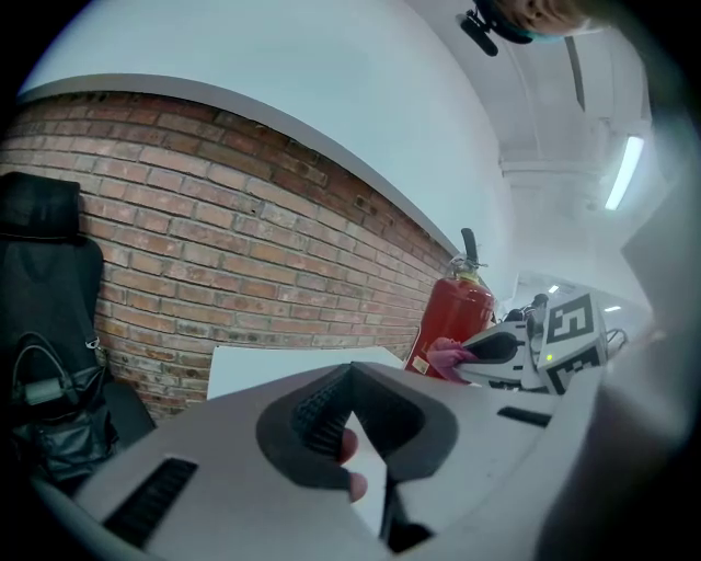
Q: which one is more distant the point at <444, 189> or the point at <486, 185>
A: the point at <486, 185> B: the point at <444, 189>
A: A
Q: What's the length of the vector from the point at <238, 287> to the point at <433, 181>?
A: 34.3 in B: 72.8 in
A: A
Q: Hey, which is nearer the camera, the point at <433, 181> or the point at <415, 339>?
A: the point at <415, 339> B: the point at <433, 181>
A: A
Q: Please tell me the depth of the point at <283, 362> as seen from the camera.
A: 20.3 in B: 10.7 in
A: A
